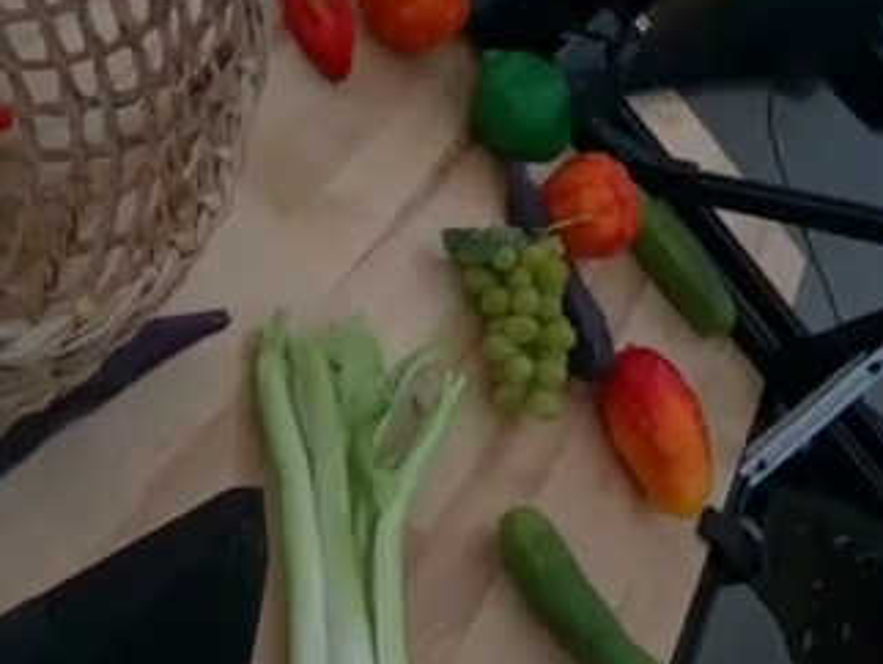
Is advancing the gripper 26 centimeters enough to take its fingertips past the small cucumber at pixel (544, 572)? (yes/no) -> no
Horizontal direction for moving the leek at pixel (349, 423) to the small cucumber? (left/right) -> right
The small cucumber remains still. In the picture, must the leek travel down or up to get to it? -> down
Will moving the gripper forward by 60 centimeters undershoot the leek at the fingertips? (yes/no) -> no
